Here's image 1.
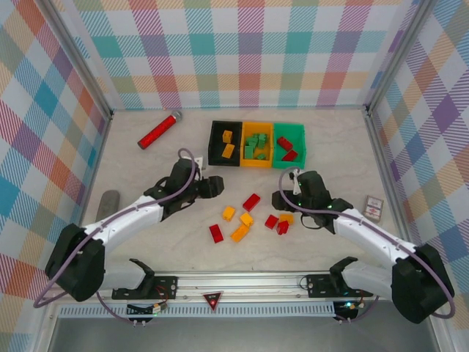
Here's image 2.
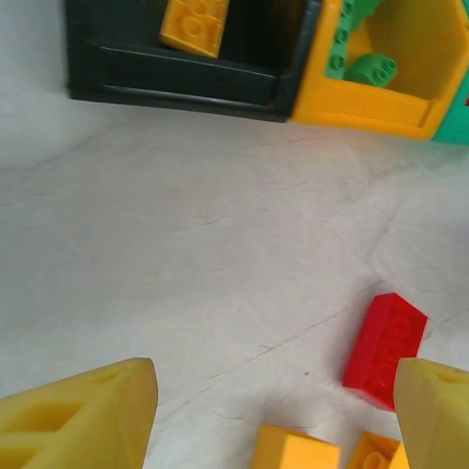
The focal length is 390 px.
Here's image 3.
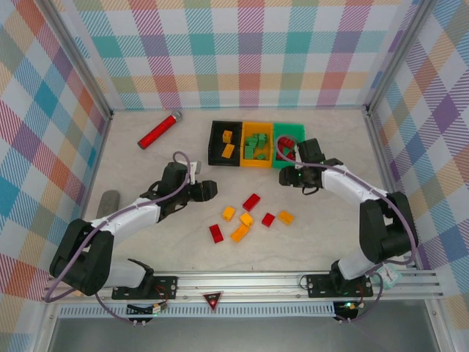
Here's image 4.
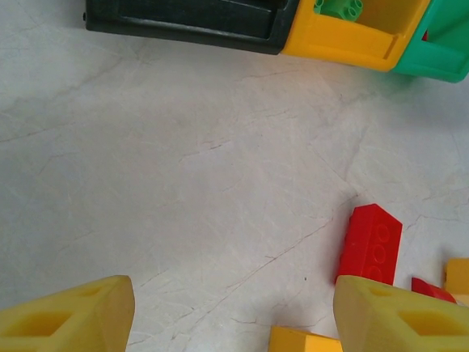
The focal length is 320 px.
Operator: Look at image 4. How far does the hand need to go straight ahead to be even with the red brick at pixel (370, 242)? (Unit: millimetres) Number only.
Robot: 104
